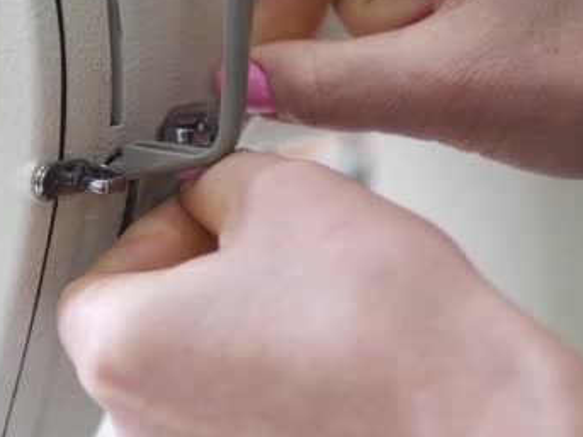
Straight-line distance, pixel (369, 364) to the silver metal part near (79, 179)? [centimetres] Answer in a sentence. Between pixel (369, 364) and the silver metal part near (79, 179), the distance is 8.4 centimeters.
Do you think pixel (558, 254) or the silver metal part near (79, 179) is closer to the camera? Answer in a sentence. Between pixel (558, 254) and the silver metal part near (79, 179), the one closer to the camera is the silver metal part near (79, 179).
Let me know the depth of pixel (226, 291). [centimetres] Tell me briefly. Pixel (226, 291) has a depth from the camera of 32.8 centimeters.
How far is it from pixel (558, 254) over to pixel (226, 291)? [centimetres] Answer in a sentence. Measured in 3D, the distance from pixel (558, 254) to pixel (226, 291) is 24.6 centimeters.
